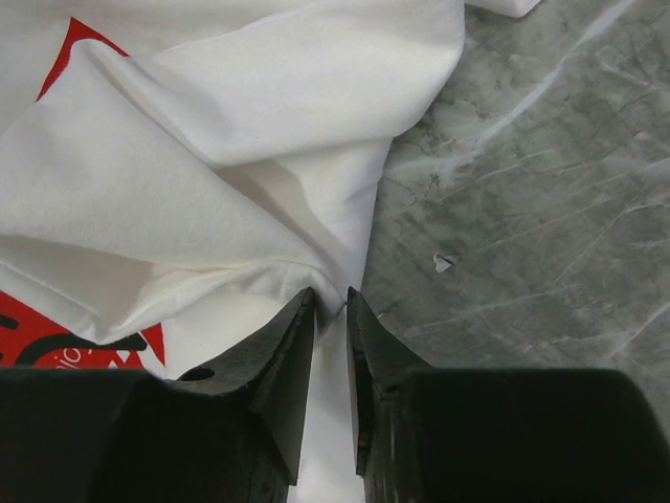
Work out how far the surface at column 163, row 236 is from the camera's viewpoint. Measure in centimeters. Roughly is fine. Its depth is about 12 centimeters.
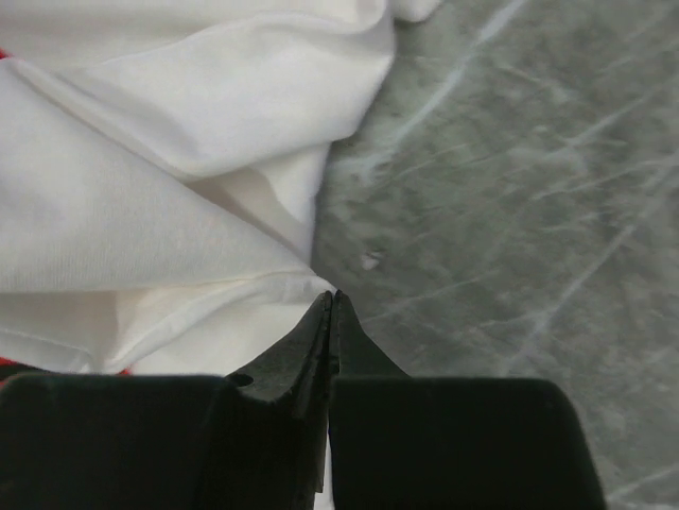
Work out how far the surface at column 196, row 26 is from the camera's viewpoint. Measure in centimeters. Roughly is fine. Its depth is about 15 centimeters.
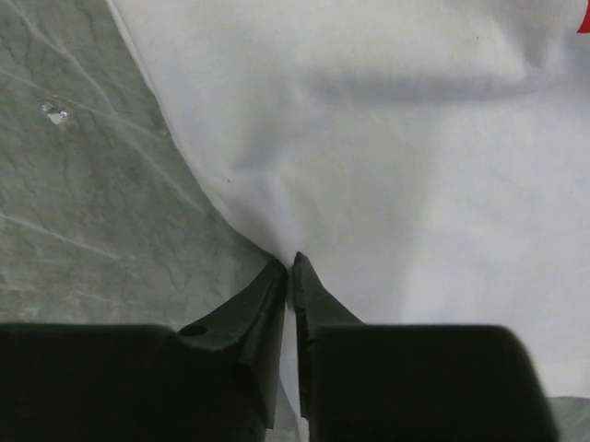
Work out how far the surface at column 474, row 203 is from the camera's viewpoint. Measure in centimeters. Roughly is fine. Its depth is about 14 centimeters.
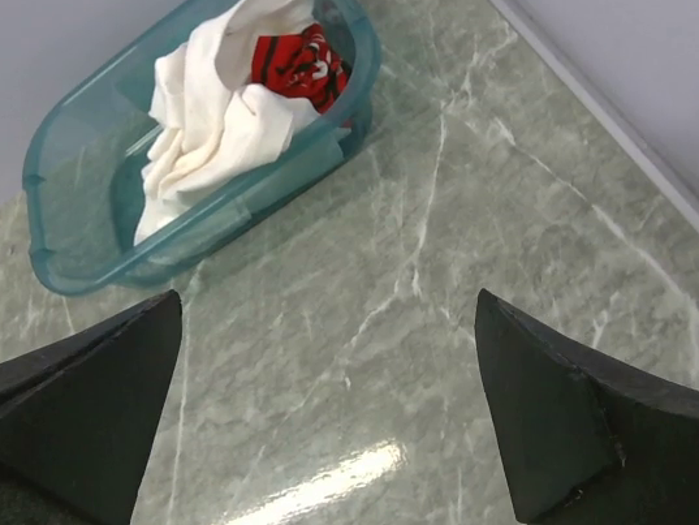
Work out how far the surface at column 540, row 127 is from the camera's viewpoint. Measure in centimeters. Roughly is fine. Its depth is about 40 centimeters.
